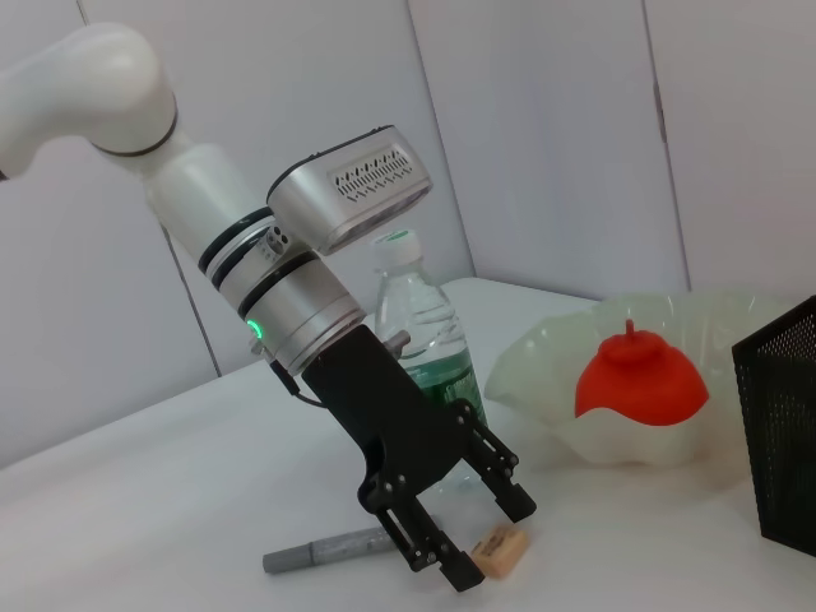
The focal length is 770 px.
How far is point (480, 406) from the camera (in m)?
0.53
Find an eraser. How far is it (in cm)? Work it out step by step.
Position in the image: (499, 552)
Edges: (488, 537), (515, 564)
Span in pixels = sqrt((515 - 488)^2 + (564 - 537)^2) = 38 px
Physical span ≈ 2.1 cm
Depth = focal length * physical span / span in pixels = 770 * 2.1 / 38 = 42.6 cm
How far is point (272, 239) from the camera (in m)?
0.41
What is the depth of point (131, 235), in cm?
85.7
